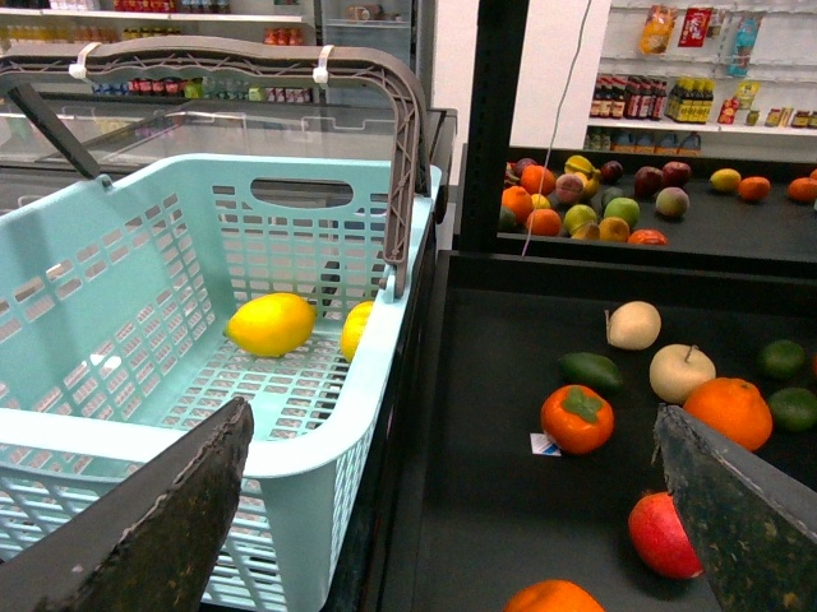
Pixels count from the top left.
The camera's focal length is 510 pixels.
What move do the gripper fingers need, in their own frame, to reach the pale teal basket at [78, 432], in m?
left: 0.131 m / down: 0.063 m / forward: 0.062 m
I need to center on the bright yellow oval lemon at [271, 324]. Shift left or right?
left
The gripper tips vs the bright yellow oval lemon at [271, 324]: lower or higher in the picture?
lower
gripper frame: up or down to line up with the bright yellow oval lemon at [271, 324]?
down
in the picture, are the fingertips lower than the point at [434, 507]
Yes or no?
no
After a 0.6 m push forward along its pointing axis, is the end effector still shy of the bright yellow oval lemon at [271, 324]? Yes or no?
no
